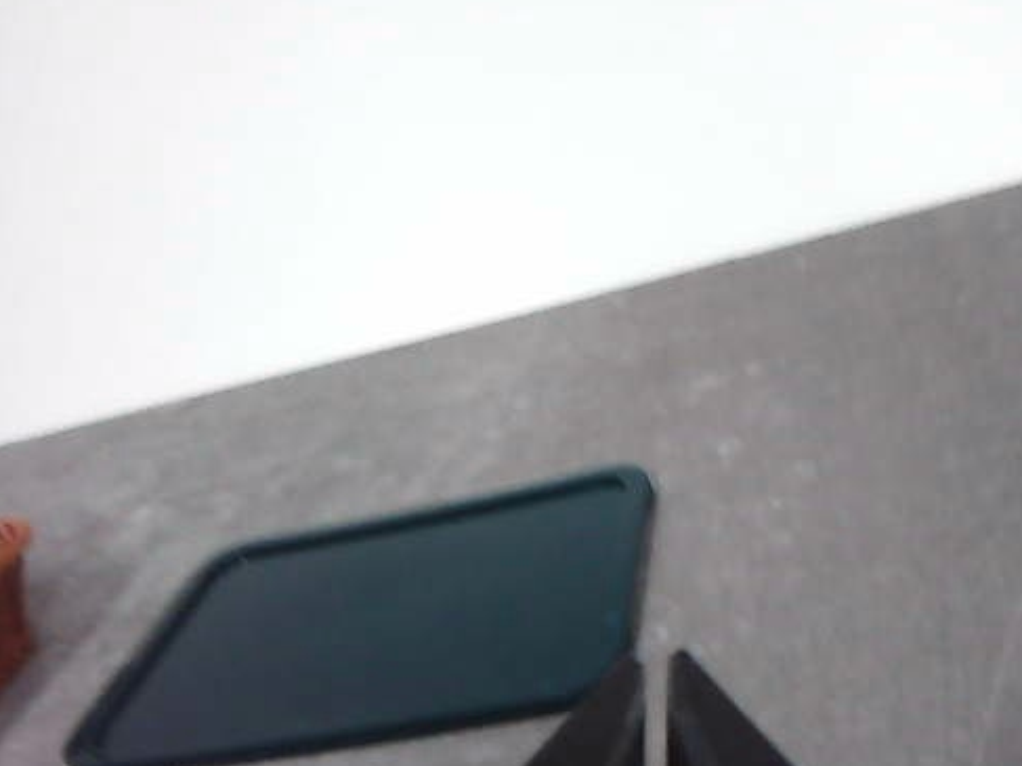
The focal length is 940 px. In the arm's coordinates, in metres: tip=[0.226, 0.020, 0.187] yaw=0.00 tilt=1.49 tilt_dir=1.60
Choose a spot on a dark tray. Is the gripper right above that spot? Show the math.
Dark tray: at (380, 628)
Going straight down, the gripper lands: below the image
Gap right in the image ≈ -0.180 m
Gap up in the image ≈ 0.267 m
Image right, in the arm's axes = (cos(yaw), sin(yaw)) = (cos(0.00), sin(0.00)) = (1.000, 0.000)
Image up, in the arm's axes = (-sin(yaw), cos(yaw)) = (0.000, 1.000)
Move = gap right * image right + gap up * image up = -0.180 * (1.000, 0.000) + 0.267 * (0.000, 1.000) = (-0.180, 0.267) m
Target = tip + move = (0.226, 0.020) + (-0.180, 0.267) = (0.046, 0.287) m
Distance to move = sqrt((-0.180)^2 + 0.267^2) = 0.322 m
Lined up (within 0.02 m)? 0.322 >= 0.02, so no
